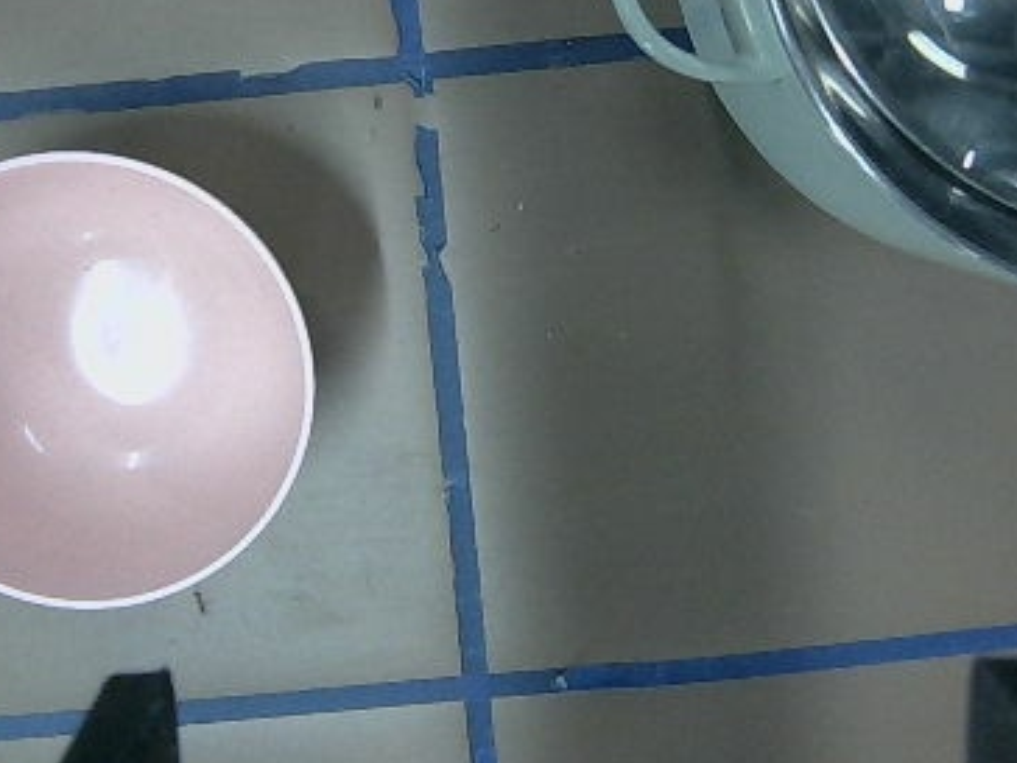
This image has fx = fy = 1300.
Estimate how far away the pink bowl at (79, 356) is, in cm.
42.3
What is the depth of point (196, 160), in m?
0.469
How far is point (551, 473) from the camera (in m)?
0.483
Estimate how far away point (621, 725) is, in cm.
49.7
